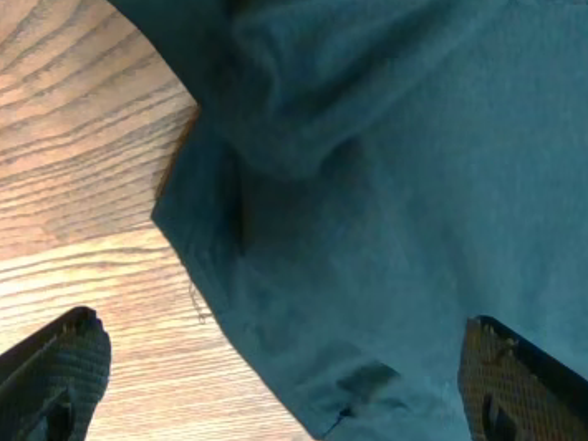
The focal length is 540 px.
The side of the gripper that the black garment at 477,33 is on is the right.
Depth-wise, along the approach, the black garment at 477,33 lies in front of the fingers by 11 cm.
